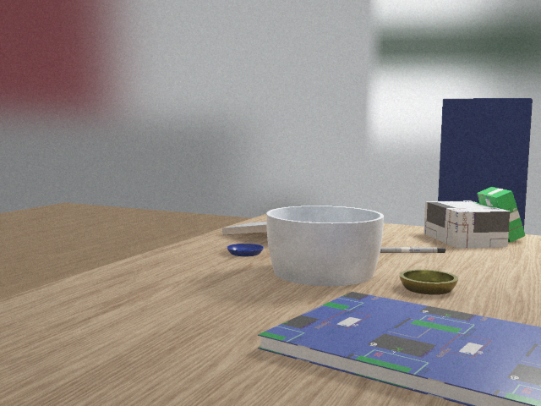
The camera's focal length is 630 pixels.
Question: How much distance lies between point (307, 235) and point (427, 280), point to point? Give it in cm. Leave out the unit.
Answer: 15.4

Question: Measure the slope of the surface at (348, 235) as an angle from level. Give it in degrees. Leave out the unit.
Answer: 88

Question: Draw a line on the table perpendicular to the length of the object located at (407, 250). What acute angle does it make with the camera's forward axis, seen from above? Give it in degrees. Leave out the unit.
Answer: 2

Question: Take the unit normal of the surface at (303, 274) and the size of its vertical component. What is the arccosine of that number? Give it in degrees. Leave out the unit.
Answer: 76

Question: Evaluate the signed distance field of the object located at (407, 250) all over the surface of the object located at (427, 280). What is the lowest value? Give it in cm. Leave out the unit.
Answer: 15.5

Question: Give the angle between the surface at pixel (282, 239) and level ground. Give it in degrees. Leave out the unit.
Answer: 86

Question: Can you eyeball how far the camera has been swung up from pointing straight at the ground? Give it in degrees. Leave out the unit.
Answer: 82

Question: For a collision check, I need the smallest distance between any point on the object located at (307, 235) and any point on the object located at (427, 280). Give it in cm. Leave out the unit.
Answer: 3.3

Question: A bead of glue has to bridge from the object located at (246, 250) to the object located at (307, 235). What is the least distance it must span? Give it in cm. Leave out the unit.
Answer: 5.7

